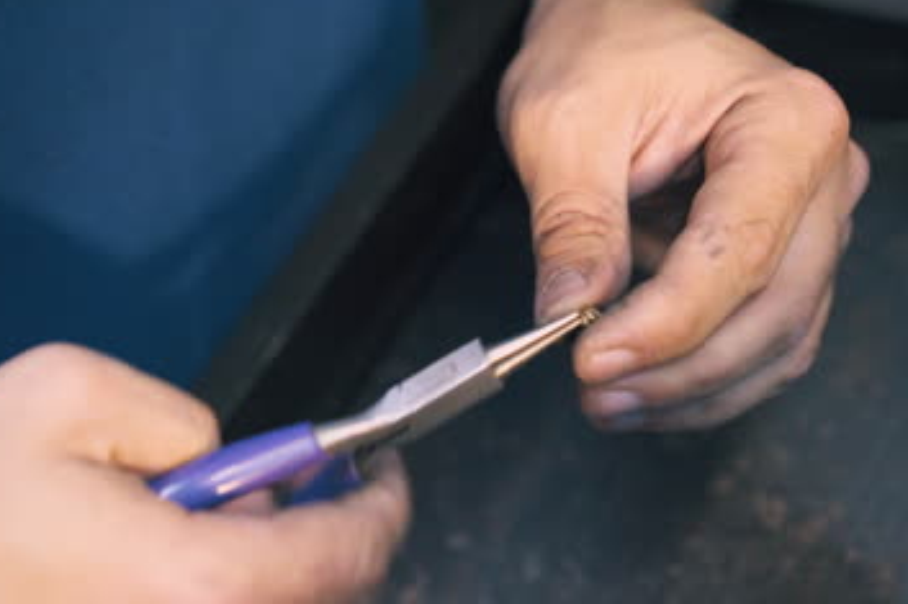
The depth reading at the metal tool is 29 centimeters.
